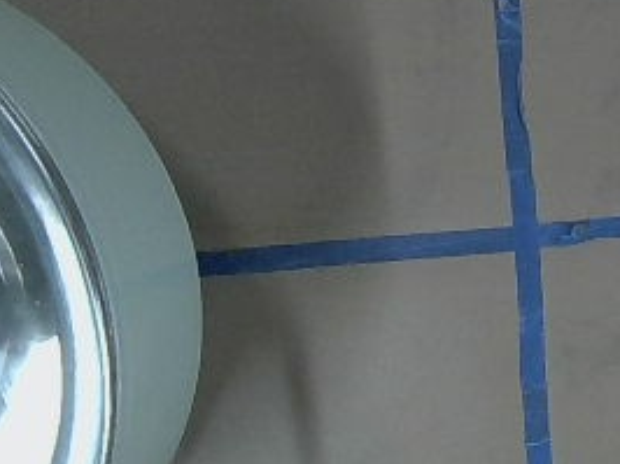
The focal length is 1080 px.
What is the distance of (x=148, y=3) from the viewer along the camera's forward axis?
1.391 ft

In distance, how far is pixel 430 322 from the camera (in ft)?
1.396

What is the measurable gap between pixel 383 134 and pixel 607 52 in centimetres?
9.3

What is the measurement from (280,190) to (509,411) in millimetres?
126

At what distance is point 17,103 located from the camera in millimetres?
302

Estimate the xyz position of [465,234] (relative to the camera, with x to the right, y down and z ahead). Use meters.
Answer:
(0.061, 0.001, 0.421)

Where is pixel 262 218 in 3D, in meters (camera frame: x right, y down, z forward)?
(-0.018, -0.005, 0.427)

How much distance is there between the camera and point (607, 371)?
0.421 metres

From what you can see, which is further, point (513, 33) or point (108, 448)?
point (513, 33)

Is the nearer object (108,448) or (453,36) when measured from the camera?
(108,448)

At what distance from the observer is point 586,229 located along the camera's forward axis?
416 millimetres

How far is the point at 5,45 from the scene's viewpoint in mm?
337

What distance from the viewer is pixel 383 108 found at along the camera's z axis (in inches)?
16.52

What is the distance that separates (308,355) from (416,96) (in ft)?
0.361

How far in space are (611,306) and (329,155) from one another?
0.416 feet

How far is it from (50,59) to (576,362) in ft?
0.735

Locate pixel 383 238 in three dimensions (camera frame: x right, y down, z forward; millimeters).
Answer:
(29, 3, 424)

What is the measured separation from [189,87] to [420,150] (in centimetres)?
9.1

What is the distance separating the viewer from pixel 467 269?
0.422m

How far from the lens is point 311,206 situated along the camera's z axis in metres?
0.425
